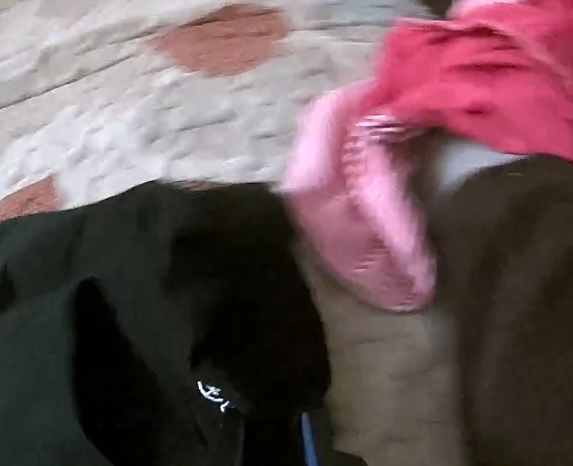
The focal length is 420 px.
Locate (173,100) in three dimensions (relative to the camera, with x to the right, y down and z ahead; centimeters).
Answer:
(-6.9, -8.5, 24.3)

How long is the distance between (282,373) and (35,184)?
191mm

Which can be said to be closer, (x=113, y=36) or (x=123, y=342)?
(x=123, y=342)

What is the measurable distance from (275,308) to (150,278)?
0.146ft

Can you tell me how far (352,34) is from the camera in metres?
0.273

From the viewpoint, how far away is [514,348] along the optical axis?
0.121m

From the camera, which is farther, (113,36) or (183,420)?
(113,36)

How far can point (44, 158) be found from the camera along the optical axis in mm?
228

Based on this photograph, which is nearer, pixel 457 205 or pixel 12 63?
pixel 457 205

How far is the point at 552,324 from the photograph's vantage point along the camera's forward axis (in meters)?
0.113

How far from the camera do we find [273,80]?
0.801ft

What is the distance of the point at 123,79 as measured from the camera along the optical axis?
25.7 centimetres

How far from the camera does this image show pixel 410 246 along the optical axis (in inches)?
6.63

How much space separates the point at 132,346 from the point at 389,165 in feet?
0.420

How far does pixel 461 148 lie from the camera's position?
0.176m

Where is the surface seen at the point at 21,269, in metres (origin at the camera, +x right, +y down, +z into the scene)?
(-0.115, 0.011, 0.154)

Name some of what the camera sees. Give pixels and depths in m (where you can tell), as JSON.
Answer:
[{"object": "crumpled pink garment", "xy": [479, 82], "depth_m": 0.165}, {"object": "black pants", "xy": [6, 333]}]

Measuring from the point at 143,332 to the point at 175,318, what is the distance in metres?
0.014
